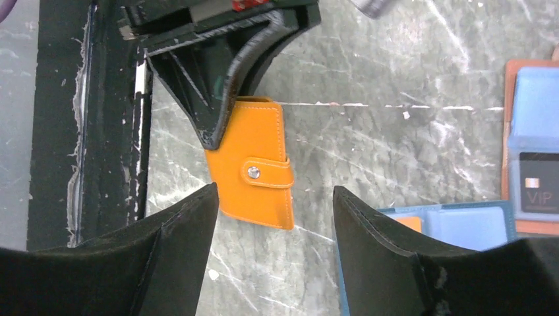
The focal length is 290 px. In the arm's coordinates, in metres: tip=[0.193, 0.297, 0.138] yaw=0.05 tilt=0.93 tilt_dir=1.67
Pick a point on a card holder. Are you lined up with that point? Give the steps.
Card holder: at (249, 166)
Spot straight below the gripper: (282, 187)
Offset right in the image ≈ -0.024 m
Offset up in the image ≈ 0.015 m
Image right, in the arm's axes = (cos(yaw), sin(yaw)) = (cos(0.05), sin(0.05)) = (0.999, 0.050)
Image up, in the arm's axes = (-sin(yaw), cos(yaw)) = (-0.050, 0.999)
Move = offset right · image right + offset up · image up = -0.024 · (0.999, 0.050) + 0.015 · (-0.050, 0.999) = (-0.025, 0.014) m
New position = tip + move = (0.193, 0.297) + (-0.025, 0.014) = (0.168, 0.311) m
Length of the move = √((-0.025)² + 0.014²) = 0.029 m
Lined up (within 0.02 m)? 0.029 ≥ 0.02, so no
